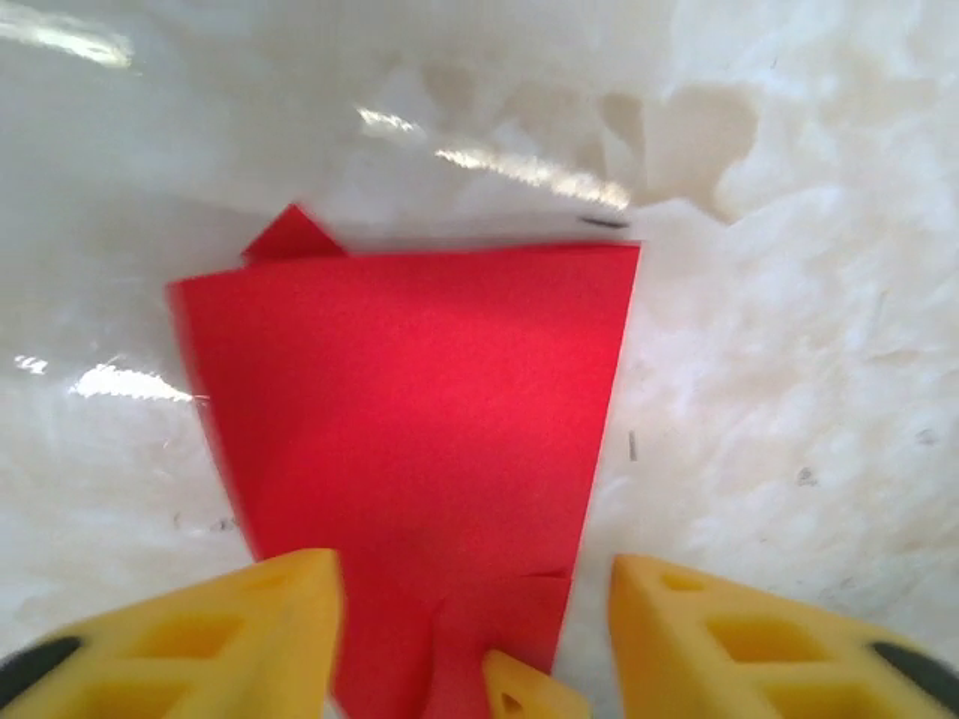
How far is the red paper located at (408, 405) from where the fingertips are (inches)? Format: JSON
Answer:
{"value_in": 1.7}
